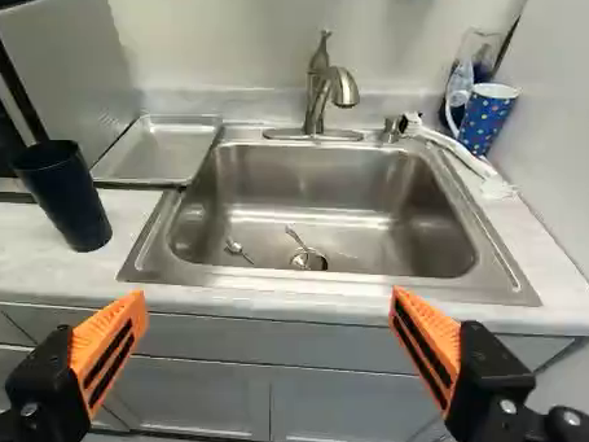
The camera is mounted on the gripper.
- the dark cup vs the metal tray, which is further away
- the metal tray
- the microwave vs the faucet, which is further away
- the faucet
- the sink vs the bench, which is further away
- the sink
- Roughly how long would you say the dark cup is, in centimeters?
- 17.3 centimeters
